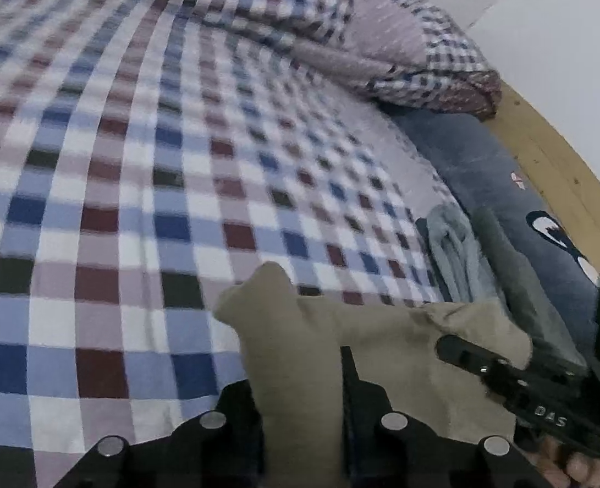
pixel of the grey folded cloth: (456, 252)
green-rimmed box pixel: Green-rimmed box not found
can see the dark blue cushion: Yes
